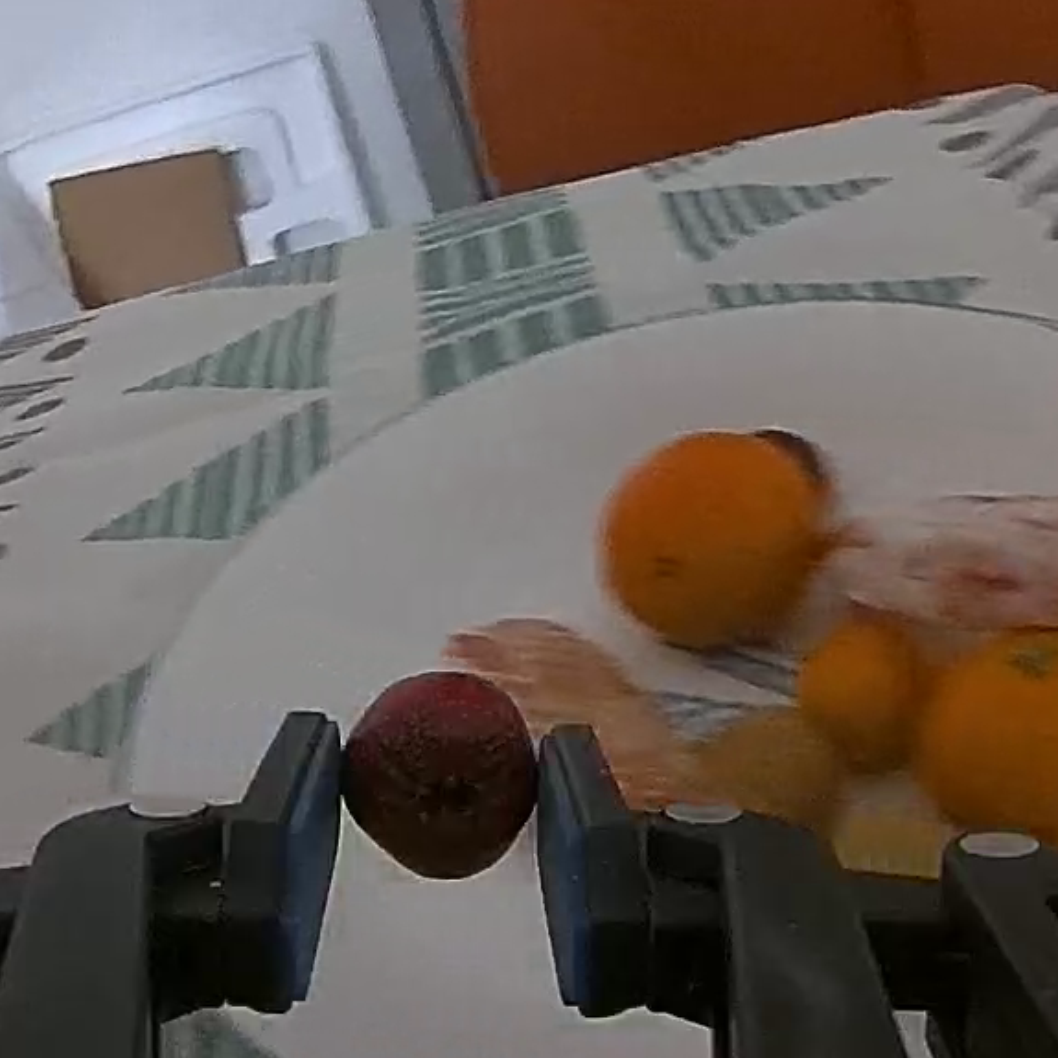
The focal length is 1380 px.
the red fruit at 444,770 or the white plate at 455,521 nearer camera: The red fruit
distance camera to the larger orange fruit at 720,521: 24.6 centimetres
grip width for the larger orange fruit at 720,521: 4.0 centimetres
